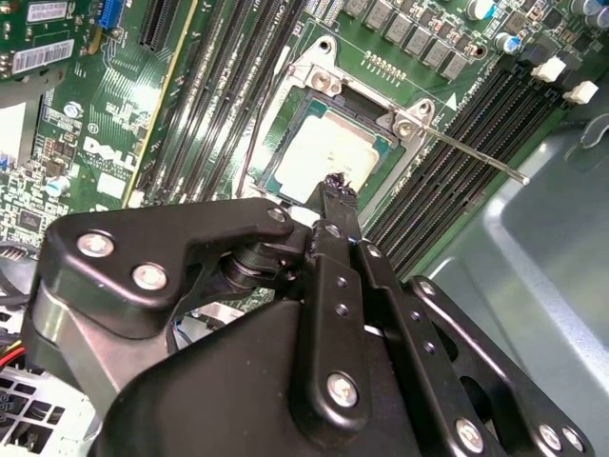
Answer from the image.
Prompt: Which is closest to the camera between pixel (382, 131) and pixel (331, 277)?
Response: pixel (331, 277)

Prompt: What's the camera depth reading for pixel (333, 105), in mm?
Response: 176 mm

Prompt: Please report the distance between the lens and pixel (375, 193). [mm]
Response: 206 mm

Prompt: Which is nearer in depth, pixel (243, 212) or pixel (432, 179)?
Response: pixel (243, 212)

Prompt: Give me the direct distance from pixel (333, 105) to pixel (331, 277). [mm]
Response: 108 mm

